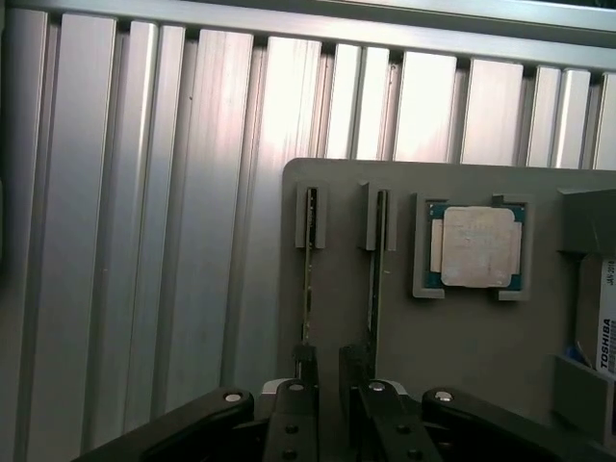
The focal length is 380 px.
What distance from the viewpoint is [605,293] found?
189 millimetres

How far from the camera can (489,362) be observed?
216mm

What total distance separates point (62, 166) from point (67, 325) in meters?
0.09

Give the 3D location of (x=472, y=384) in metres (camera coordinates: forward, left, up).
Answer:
(0.216, -0.095, -0.086)

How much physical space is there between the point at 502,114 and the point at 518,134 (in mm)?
15

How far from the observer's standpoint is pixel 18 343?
221 mm

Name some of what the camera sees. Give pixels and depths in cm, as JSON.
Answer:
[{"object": "slatted table", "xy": [144, 241], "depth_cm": 22.1}, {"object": "ram", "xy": [310, 260], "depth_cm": 20.7}, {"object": "drive", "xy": [604, 327], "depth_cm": 18.9}, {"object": "grey holder", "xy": [481, 356], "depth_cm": 21.6}, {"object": "processor", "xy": [475, 245], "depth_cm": 20.2}]

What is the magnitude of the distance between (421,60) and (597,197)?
120 mm

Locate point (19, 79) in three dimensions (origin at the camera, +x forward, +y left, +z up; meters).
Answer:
(0.217, 0.166, 0.090)

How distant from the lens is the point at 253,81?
22.3cm

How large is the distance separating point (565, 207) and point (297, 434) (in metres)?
0.21

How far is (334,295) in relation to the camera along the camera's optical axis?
21.4 cm

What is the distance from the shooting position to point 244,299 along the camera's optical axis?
22.1cm

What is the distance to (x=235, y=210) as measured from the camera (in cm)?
22.1

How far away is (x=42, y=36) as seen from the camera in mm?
217
